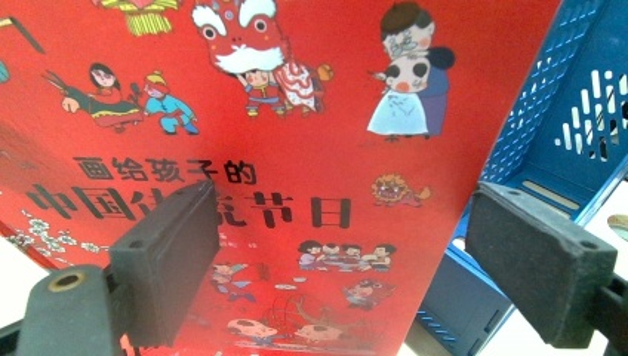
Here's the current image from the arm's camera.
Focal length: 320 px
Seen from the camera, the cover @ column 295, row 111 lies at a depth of 8.3 cm.
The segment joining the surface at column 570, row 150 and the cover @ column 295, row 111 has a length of 38.8 cm.
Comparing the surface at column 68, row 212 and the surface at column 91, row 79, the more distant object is the surface at column 68, row 212.
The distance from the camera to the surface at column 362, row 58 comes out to 7.2 cm.
